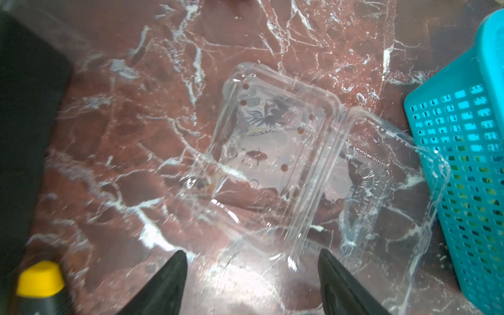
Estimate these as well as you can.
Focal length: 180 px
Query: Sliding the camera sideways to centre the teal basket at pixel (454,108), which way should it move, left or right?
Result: right
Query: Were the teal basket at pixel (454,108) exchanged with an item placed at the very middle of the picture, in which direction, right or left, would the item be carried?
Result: right
